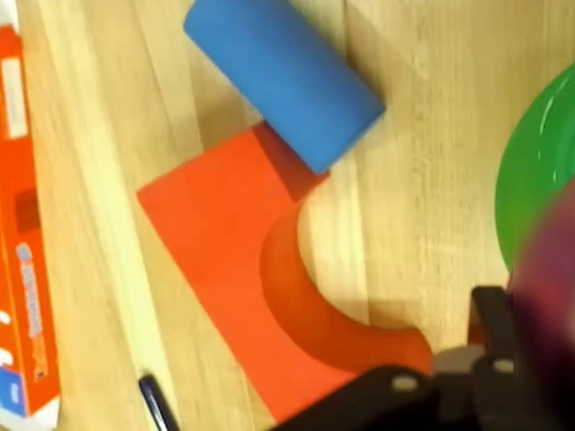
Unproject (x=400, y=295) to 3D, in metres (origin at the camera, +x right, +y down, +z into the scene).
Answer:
(0.054, 0.038, 0.331)

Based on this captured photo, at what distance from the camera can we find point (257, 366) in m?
0.339

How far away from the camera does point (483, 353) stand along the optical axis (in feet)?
0.422

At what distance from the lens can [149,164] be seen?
379 mm

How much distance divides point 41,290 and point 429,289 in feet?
0.829

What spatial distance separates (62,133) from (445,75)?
8.64 inches

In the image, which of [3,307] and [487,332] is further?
[3,307]

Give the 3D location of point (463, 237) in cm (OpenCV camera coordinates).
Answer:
(7.7, 0.9, 30.1)

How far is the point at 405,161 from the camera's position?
30.2 cm

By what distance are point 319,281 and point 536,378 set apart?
0.237 meters

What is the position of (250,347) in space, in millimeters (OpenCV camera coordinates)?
(-17, 63, 337)

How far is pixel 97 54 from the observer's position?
36.8 cm

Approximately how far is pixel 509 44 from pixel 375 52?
0.184ft

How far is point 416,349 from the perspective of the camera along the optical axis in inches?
12.84

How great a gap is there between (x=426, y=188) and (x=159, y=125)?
0.141 m

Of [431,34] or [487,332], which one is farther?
[431,34]

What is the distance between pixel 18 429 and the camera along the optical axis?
50.6 centimetres

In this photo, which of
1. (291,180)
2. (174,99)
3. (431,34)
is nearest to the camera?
(431,34)

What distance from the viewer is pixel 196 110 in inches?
13.80

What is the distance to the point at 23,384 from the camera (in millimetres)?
467

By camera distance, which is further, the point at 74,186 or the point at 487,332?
the point at 74,186

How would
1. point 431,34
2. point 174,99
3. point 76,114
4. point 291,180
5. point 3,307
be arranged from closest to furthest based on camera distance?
1. point 431,34
2. point 291,180
3. point 174,99
4. point 76,114
5. point 3,307

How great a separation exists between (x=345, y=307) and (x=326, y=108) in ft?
0.380
